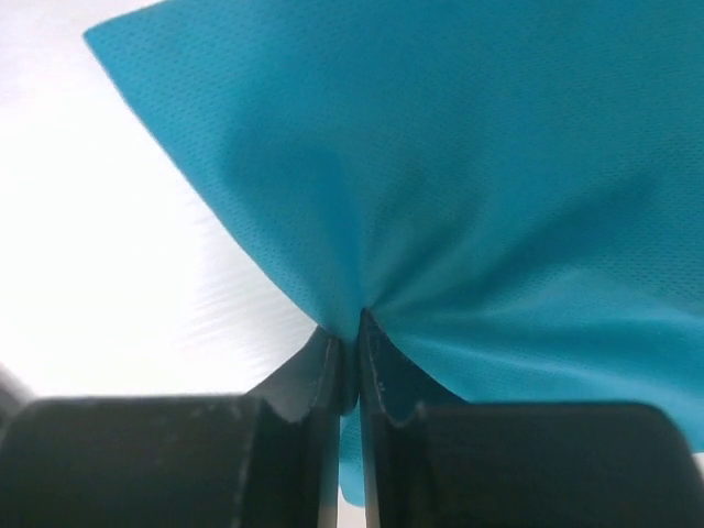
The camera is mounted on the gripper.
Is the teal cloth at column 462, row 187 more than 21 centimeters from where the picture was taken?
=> No.
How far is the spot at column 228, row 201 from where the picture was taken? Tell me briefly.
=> It's about 14.4 centimeters away.
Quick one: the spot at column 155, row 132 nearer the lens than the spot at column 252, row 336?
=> Yes.
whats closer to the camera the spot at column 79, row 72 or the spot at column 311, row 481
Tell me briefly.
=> The spot at column 311, row 481, by the look of it.
